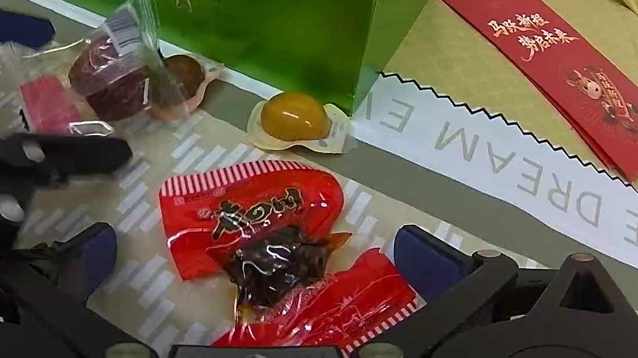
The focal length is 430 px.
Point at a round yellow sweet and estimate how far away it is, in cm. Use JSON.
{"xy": [292, 116], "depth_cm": 18.0}
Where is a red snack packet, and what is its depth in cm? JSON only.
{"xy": [215, 211], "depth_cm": 15.4}
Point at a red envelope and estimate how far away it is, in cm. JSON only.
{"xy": [617, 119], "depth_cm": 19.4}
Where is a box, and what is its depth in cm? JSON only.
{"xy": [289, 23], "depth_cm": 17.8}
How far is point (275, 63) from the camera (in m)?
0.200
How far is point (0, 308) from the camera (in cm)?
7.2
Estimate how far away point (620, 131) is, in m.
0.187
